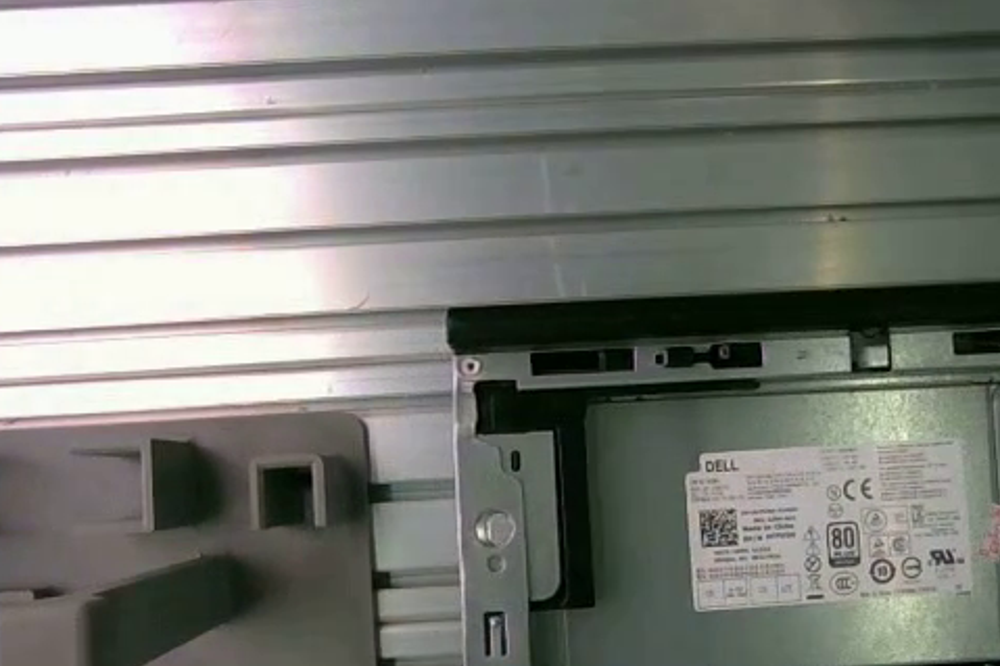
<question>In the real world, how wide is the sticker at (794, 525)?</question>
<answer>around 1.6 in</answer>
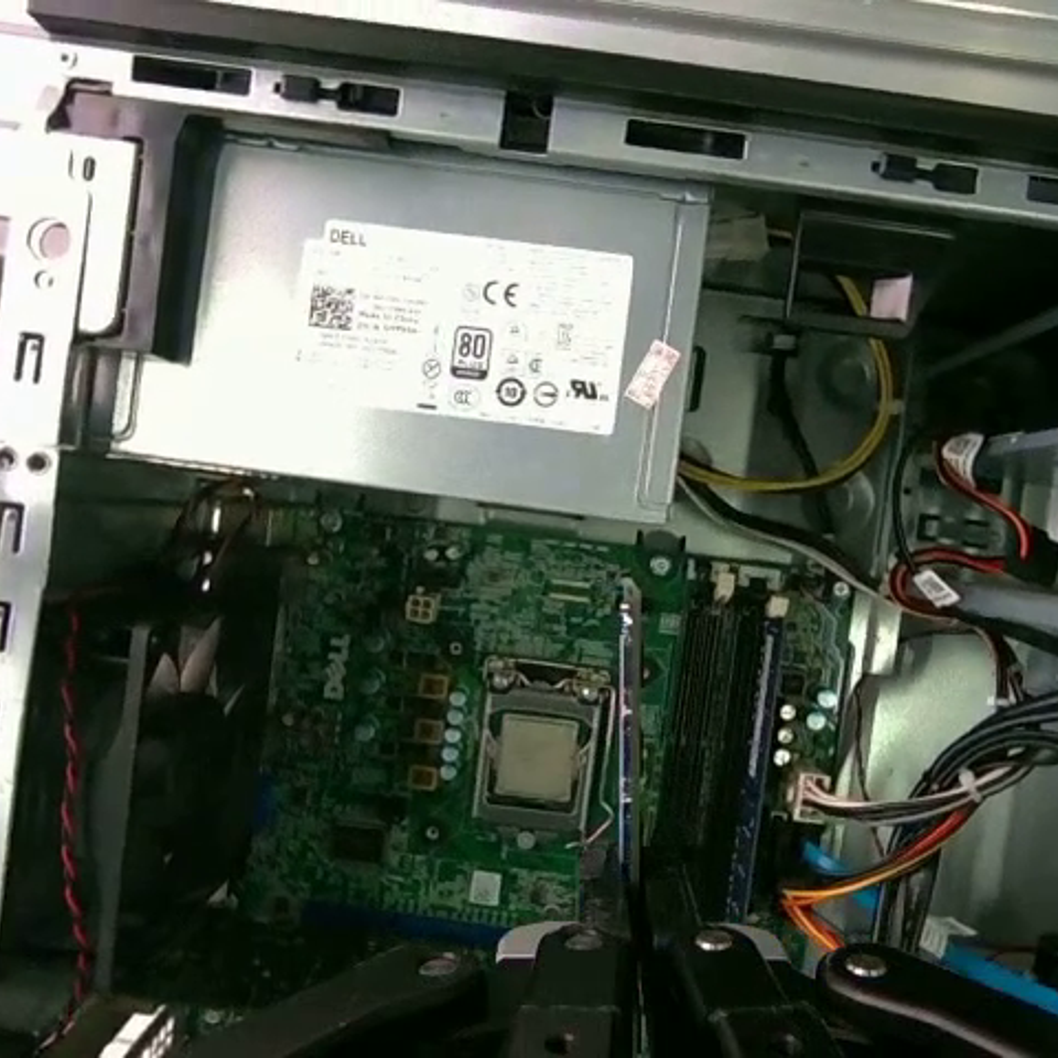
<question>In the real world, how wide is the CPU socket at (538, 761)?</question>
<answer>around 1.8 in</answer>
